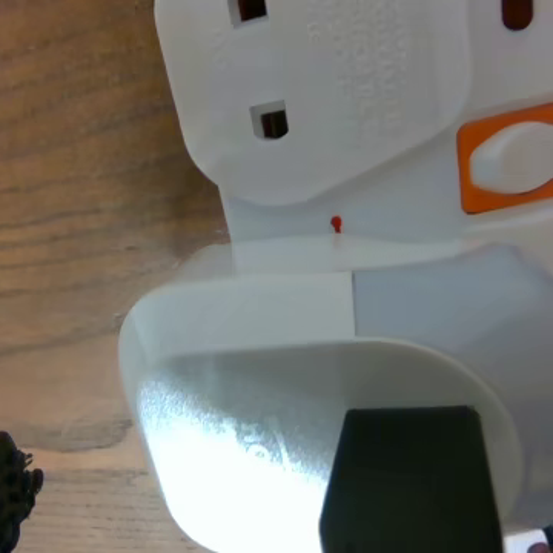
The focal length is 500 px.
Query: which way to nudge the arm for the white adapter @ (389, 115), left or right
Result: right
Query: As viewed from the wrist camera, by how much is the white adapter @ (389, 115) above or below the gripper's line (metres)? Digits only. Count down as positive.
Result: -0.061
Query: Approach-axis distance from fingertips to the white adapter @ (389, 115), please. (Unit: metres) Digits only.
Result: 0.008
